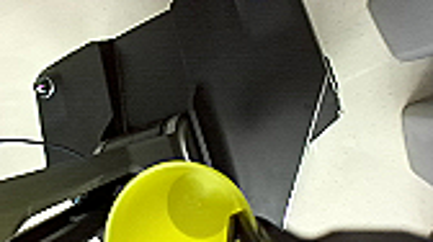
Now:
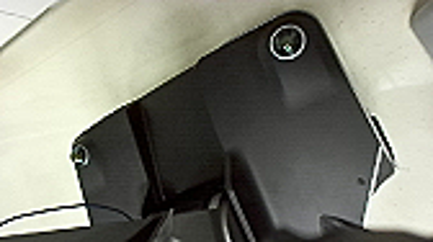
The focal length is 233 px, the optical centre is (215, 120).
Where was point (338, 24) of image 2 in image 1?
out of view
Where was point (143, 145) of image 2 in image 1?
[111, 79]
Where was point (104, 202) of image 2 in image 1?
[64, 135]
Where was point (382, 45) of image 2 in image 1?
[343, 21]
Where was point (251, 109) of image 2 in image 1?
[218, 42]
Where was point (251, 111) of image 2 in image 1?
[218, 44]
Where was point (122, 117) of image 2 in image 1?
[94, 50]
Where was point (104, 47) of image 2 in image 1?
out of view
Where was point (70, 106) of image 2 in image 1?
[39, 58]
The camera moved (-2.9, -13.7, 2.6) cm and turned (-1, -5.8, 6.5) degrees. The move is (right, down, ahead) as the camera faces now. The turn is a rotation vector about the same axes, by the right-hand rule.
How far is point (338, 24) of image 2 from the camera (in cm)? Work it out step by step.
Same point in image 1: out of view, so can't triangulate
Depth ~ 58.8 cm
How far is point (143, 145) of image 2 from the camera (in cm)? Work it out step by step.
Same point in image 1: (111, 79)
Lens distortion: small
With the camera's turn undone = (111, 79) rotated by (1, 5.8, -6.5) degrees = (134, 87)
Shift in y = 87 - 145 = -58 px
Pixels from centre = 87 - 120 = -33 px
Depth = (focal length * move down - pixels from centre * move ahead) / shift = (233 * (-13.7) - (-33) * 2.6) / (-58) = (-3192.1 - (-85.8)) / (-58) = -3106.3 / (-58) = 53.6 cm
